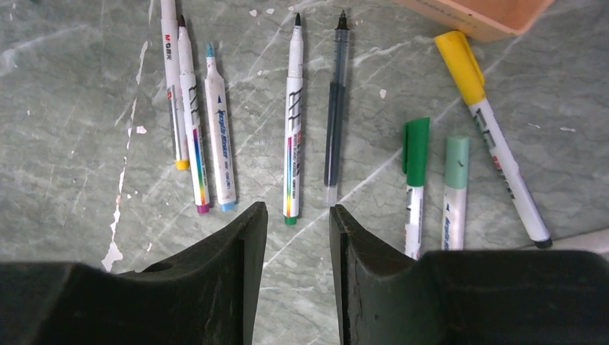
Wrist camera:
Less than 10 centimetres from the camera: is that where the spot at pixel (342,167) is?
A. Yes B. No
B. No
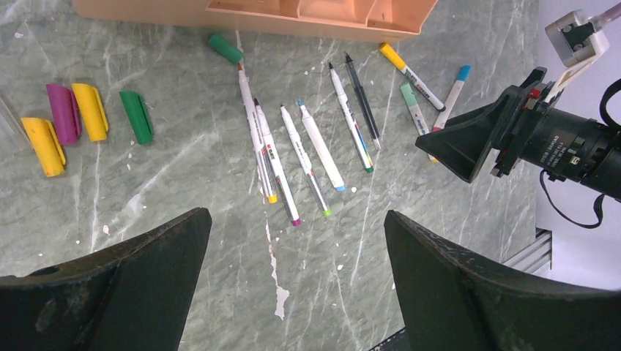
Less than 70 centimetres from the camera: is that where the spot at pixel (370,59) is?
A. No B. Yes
B. Yes
